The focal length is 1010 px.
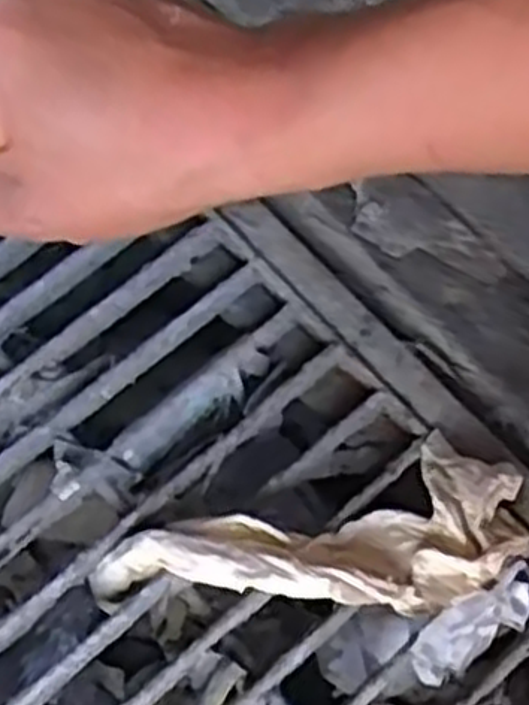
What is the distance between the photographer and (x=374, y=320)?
2.244 ft

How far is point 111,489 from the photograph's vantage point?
65.7 cm

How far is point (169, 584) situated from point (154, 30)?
39.1 cm

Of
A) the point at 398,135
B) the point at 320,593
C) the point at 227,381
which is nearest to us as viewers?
the point at 398,135

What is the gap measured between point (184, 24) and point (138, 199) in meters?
0.06

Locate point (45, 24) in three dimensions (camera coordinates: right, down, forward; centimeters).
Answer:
(-6.7, -10.1, 30.4)

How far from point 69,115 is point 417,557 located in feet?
1.26

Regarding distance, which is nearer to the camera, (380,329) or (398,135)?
(398,135)

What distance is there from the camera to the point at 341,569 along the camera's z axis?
601 millimetres

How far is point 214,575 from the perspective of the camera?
23.71 inches

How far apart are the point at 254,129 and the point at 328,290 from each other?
0.39m

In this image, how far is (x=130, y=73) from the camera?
1.003 feet

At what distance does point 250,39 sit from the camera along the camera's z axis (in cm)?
31.8

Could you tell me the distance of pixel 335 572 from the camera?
0.60m

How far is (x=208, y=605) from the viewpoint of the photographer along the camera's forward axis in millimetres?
628

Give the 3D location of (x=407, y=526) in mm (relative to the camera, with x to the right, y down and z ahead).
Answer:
(86, 105, 618)

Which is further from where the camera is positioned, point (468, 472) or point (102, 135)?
point (468, 472)

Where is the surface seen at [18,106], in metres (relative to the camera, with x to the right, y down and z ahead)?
(-0.076, -0.076, 0.306)

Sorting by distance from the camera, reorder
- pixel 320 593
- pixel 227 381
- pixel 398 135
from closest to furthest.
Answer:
pixel 398 135
pixel 320 593
pixel 227 381

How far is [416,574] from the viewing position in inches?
23.67

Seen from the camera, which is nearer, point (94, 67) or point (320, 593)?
point (94, 67)

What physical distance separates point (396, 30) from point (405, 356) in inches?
15.45

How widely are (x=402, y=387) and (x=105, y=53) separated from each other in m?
0.40
